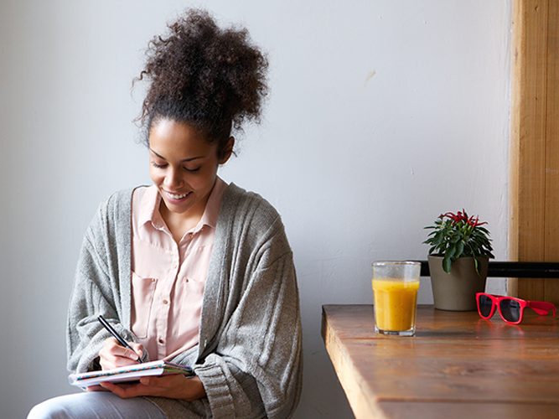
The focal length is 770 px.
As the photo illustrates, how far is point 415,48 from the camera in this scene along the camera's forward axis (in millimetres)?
1841

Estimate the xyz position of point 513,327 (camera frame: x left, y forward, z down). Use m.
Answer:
(-0.45, 1.47, 0.22)

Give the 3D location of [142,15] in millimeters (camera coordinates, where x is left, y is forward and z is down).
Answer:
(328, 1844, -466)

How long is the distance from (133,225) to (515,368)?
88 centimetres

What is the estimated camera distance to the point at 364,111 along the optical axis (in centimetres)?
185

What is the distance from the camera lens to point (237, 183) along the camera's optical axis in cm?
186

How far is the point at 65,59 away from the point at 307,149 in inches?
24.5

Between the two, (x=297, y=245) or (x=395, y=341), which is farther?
(x=297, y=245)

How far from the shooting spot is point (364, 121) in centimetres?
185

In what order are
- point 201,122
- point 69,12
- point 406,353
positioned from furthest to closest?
point 69,12, point 201,122, point 406,353

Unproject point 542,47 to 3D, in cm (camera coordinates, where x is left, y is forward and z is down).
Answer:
(-61, 178, -38)

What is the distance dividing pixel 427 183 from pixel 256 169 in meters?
0.42

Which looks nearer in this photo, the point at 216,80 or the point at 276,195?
the point at 216,80

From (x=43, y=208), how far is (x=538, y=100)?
1205mm

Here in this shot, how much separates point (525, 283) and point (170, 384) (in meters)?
0.89

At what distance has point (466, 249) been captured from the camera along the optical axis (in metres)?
1.64

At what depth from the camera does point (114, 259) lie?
5.34 ft

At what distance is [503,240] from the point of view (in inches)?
73.3

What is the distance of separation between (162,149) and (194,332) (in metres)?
0.38

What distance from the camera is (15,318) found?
188cm

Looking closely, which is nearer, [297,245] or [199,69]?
[199,69]

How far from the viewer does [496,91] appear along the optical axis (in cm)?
184

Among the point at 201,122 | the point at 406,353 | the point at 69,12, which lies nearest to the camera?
the point at 406,353
